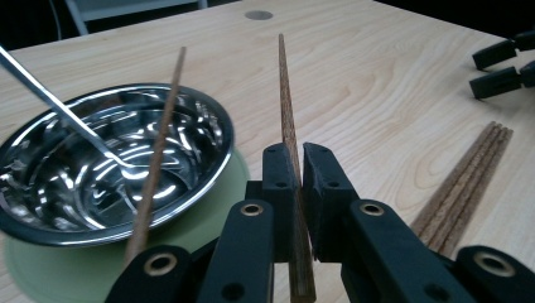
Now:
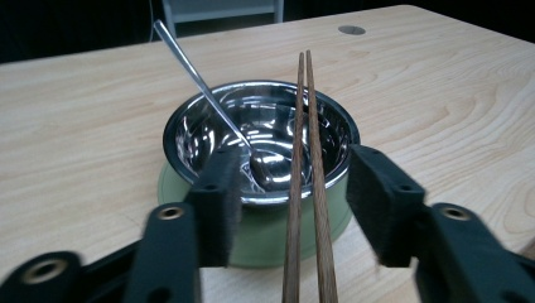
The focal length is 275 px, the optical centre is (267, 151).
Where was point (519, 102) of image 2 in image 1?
[413, 74]
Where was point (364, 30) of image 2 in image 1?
[271, 15]
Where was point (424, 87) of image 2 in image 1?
[328, 69]
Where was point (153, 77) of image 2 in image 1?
[18, 92]
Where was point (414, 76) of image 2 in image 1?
[318, 58]
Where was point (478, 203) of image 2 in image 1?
[375, 184]
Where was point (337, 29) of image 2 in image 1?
[243, 16]
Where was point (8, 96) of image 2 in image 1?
out of view
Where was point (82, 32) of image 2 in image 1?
out of view
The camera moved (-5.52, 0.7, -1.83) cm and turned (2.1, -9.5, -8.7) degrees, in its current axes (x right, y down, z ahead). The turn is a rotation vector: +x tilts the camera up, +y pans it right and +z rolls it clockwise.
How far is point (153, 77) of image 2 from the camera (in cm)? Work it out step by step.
In image 1: (18, 92)
Lens distortion: small
Without the rotation = (18, 92) rotated by (-2.1, 9.5, 8.7) degrees = (101, 80)
Shift in x = 101 − 153 = -52 px
Pixels from centre = 101 − 267 = -166 px
Depth = (focal length × move right − pixels from centre × move ahead) / shift = (275 × (-5.52) − (-166) × (-1.83)) / (-52) = (-1518 − 303.78) / (-52) = -1821.78 / (-52) = 35.0 cm
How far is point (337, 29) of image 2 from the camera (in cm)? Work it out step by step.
In image 1: (243, 16)
Lens distortion: small
Without the rotation = (243, 16) rotated by (-2.1, 9.5, 8.7) degrees = (308, 29)
Shift in x = 308 − 337 = -29 px
Pixels from centre = 308 − 267 = 41 px
Depth = (focal length × move right − pixels from centre × move ahead) / shift = (275 × (-5.52) − 41 × (-1.83)) / (-29) = (-1518 − (-75.03)) / (-29) = -1442.97 / (-29) = 49.8 cm
